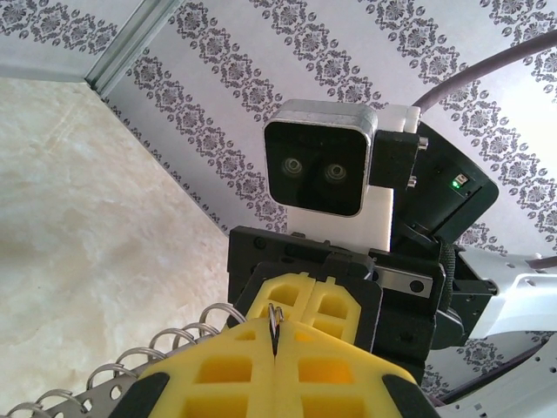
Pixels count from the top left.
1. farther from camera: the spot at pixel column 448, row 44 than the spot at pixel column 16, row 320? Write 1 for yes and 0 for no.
1
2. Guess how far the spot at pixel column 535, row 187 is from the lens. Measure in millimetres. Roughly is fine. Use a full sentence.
The distance between the lens and the spot at pixel column 535, row 187 is 621 mm.
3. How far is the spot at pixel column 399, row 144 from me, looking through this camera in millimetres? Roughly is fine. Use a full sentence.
From where the picture was taken, the spot at pixel column 399, row 144 is about 129 mm away.
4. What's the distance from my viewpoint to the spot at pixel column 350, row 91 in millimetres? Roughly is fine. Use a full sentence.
The distance from the camera to the spot at pixel column 350, row 91 is 623 mm.
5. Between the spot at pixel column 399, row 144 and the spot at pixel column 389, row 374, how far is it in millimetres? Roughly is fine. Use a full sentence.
Between the spot at pixel column 389, row 374 and the spot at pixel column 399, row 144, the distance is 89 mm.
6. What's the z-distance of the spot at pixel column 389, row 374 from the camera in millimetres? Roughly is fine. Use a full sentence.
The camera's distance to the spot at pixel column 389, row 374 comes out to 64 mm.
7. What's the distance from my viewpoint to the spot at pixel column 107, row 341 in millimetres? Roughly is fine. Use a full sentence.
The distance between the lens and the spot at pixel column 107, row 341 is 328 mm.
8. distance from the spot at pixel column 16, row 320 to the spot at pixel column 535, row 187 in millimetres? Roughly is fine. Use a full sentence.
Measured point to point, the spot at pixel column 16, row 320 and the spot at pixel column 535, row 187 are 784 mm apart.
